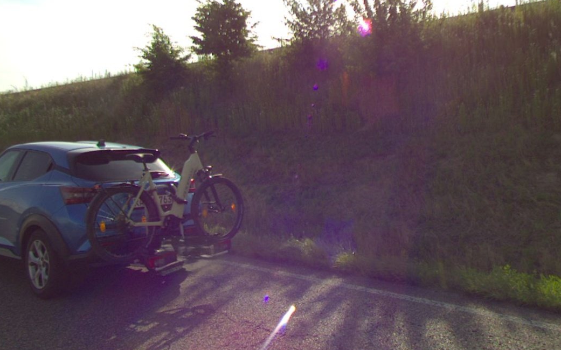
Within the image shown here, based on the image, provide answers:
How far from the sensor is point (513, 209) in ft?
27.4

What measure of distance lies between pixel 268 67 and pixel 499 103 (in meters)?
9.60

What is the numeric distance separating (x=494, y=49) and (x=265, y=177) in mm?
9906

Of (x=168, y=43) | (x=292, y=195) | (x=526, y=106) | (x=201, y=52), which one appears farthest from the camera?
(x=168, y=43)

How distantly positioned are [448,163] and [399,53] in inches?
169

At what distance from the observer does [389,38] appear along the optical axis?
13255mm

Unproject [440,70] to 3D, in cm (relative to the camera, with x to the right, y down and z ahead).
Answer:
(396, -251, 1303)

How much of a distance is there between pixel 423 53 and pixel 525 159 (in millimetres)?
4963

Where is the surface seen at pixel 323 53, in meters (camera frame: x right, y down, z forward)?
(1.30, -3.56, 15.96)

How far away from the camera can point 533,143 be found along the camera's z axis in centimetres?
928

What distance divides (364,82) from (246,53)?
592cm

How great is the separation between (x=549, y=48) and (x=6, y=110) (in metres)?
31.5

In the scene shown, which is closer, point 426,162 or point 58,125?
point 426,162

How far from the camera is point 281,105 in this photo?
15605mm

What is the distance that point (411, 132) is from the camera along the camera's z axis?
37.6 ft

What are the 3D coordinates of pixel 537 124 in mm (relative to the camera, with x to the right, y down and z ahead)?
(4713, -910, 9690)

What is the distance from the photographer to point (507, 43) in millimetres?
12132

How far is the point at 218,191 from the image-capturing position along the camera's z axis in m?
4.15

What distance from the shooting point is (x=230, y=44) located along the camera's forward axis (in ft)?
60.2

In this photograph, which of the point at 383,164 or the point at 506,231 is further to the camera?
the point at 383,164

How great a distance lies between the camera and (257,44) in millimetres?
18248

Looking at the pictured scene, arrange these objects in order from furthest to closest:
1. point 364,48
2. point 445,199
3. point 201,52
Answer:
point 201,52 > point 364,48 > point 445,199

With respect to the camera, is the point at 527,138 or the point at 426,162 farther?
the point at 426,162
